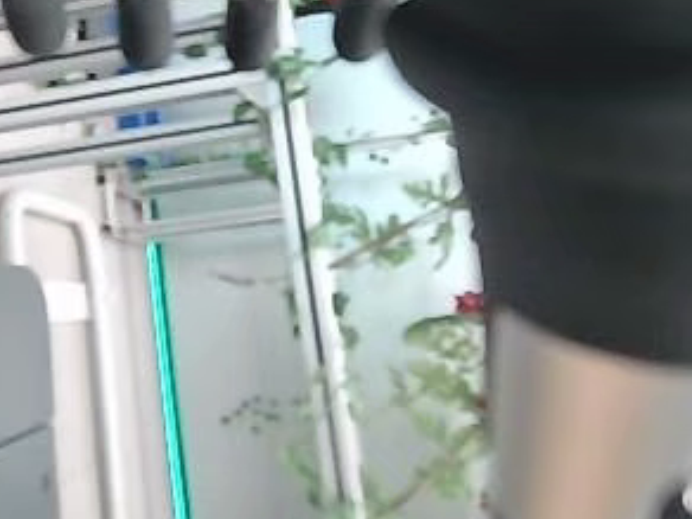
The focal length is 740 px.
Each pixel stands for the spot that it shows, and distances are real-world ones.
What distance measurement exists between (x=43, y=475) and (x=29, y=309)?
137mm

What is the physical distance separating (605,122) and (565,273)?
1.6cm

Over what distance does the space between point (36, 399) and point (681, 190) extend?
603 millimetres

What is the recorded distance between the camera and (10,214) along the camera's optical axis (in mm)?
1413

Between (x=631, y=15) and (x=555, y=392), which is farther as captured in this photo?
(x=555, y=392)

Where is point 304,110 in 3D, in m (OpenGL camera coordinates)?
(-0.051, 0.179, -0.886)

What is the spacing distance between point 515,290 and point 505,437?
2.1cm

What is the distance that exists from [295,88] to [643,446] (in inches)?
33.26

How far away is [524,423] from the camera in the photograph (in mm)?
84

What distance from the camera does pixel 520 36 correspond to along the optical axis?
6.3 centimetres

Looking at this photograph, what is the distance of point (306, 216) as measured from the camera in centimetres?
85.9

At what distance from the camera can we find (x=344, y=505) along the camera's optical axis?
806 mm

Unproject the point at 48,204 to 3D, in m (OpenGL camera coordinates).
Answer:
(-0.678, 0.126, -1.617)

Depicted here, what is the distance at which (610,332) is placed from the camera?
7.3 centimetres

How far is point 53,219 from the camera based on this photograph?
1668 millimetres

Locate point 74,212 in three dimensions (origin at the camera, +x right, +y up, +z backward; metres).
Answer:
(-0.676, 0.120, -1.775)

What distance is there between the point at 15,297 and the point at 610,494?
0.575 meters

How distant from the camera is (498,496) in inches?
3.71

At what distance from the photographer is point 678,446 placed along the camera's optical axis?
0.077 meters
